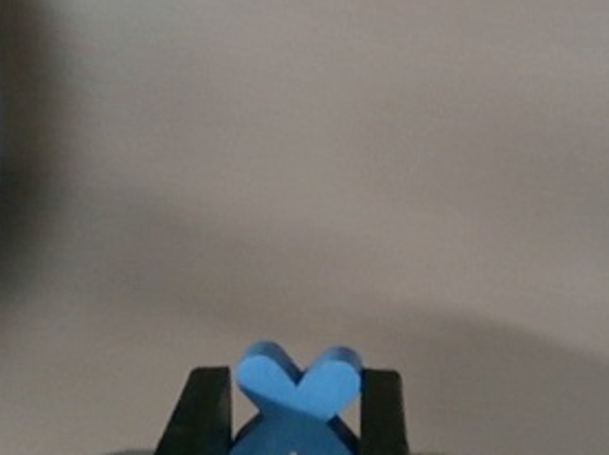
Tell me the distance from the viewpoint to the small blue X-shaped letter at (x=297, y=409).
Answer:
151 millimeters
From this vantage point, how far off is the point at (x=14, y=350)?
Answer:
238 millimeters
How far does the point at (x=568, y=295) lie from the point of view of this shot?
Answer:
215 millimeters
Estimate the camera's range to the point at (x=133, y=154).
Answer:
222 millimeters
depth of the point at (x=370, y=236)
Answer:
218 millimeters
